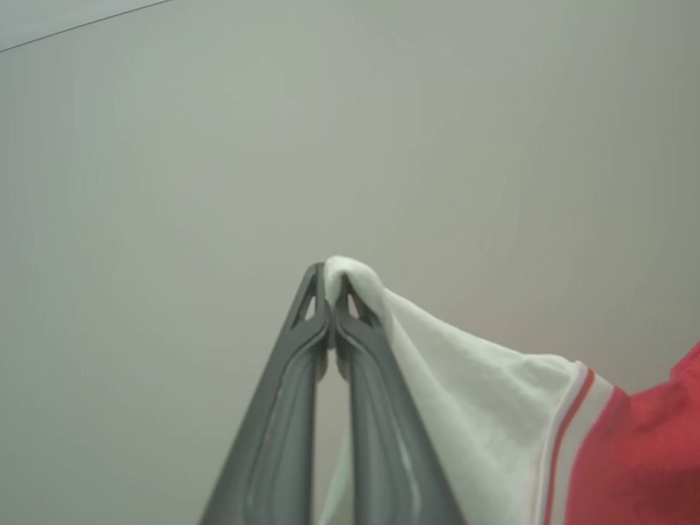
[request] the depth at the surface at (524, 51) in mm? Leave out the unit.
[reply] 481
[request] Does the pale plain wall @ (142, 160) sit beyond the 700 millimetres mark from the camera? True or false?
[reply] False
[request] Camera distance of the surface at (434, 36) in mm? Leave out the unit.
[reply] 482
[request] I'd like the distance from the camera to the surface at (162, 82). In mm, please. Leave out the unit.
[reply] 459
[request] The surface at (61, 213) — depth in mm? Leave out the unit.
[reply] 426
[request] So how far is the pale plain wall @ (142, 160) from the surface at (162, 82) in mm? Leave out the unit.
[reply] 119
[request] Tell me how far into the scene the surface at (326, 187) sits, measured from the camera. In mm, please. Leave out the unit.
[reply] 445
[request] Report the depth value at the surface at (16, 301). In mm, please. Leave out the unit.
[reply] 408
